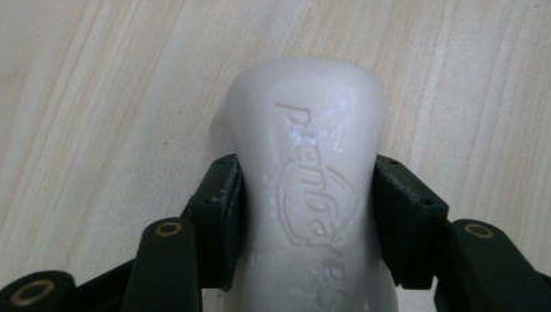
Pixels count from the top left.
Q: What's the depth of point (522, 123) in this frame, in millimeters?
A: 116mm
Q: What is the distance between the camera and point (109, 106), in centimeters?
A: 11.8cm
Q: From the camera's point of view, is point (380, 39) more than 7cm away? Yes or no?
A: yes
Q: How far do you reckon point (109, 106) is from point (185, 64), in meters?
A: 0.034m
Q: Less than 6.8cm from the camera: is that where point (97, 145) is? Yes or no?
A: no
